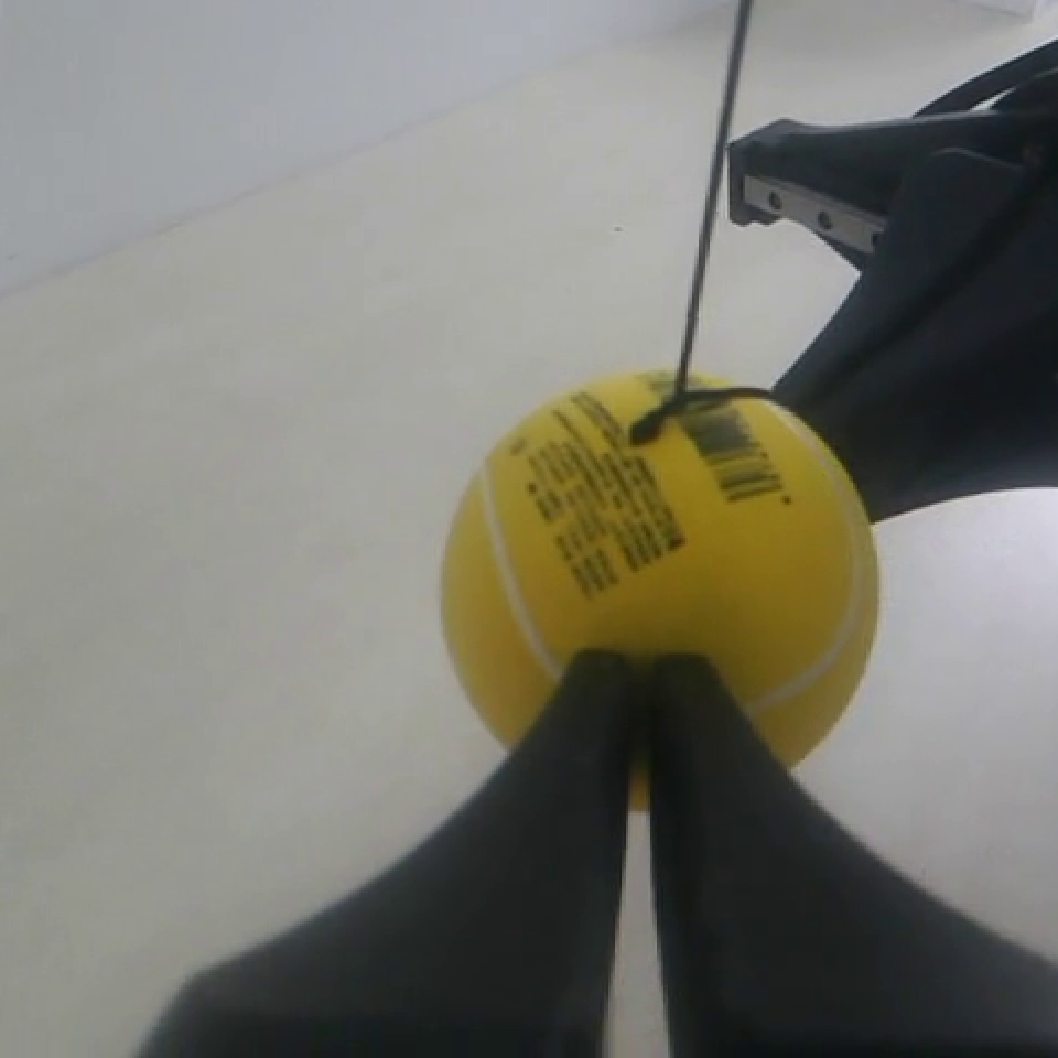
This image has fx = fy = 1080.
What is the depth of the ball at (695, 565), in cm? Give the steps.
Real size: about 5.8 cm
Endpoints: (445, 548), (876, 579)
Size in pixels = sqrt((876 - 445)^2 + (579 - 548)^2) = 432 px
Depth = focal length * real size / size in pixels = 1080 * 5.8 / 432 = 14.5 cm
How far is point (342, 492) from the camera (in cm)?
41.3
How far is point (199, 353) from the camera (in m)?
0.484
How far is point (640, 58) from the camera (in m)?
0.860
